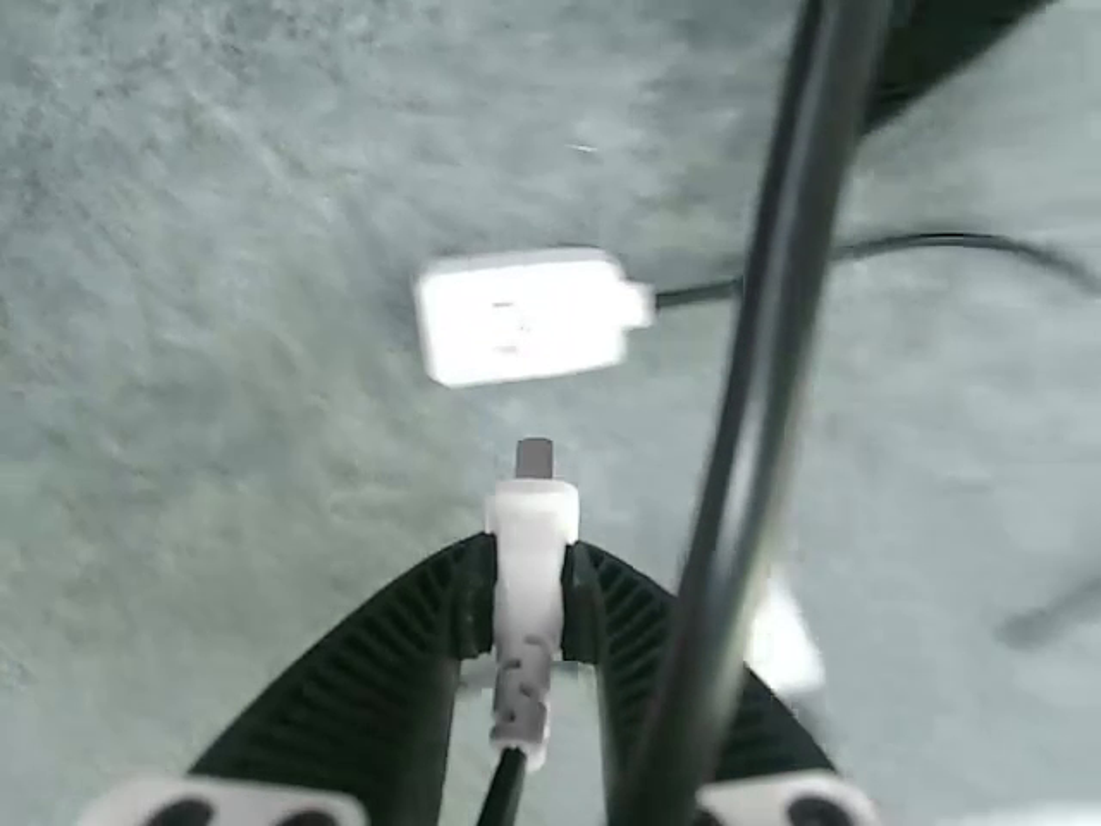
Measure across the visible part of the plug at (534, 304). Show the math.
True size ~ 3.2 cm
Opposite edges: (529, 252), (542, 375)
Apparent size = sqrt((542 - 529)**2 + (375 - 252)**2) = 124 px
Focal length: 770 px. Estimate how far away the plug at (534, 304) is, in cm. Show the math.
Depth = focal length * true size / apparent size = 770 * 3.2 / 124 = 19.9 cm
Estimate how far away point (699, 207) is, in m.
0.203
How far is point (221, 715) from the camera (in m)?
0.308
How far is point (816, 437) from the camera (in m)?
0.248
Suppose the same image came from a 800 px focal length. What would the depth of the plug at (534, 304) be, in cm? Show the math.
Depth = focal length * true size / apparent size = 800 * 3.2 / 124 = 20.6 cm
